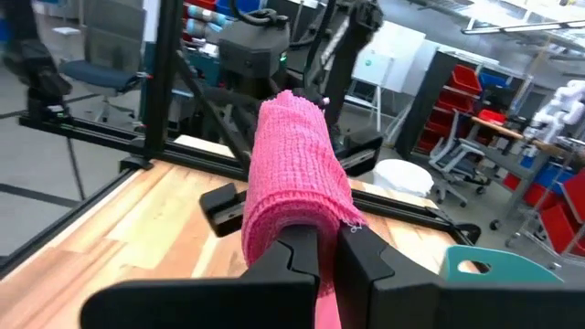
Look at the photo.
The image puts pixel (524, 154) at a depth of 2980 millimeters.
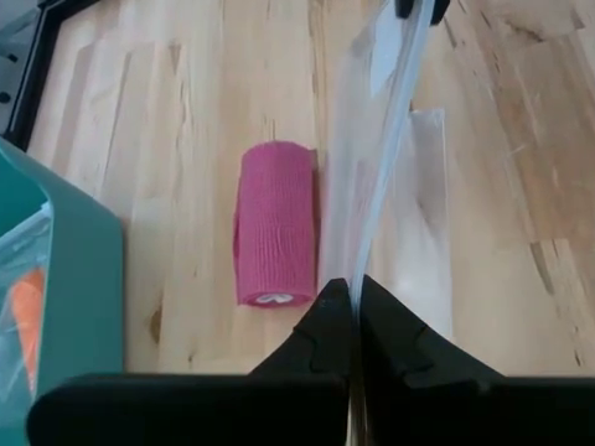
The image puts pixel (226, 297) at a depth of 277 millimeters.
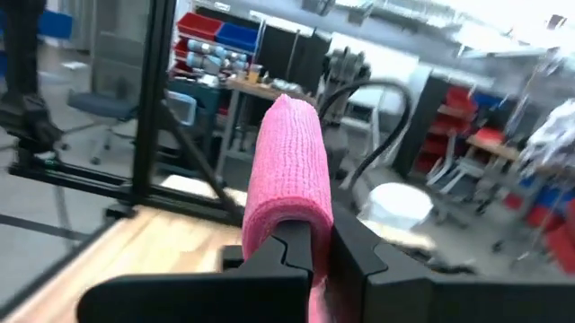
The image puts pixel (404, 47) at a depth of 4347 millimeters.
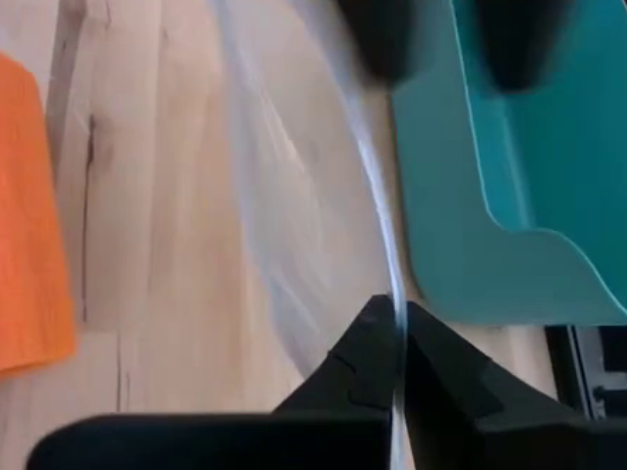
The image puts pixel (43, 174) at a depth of 160 millimeters.
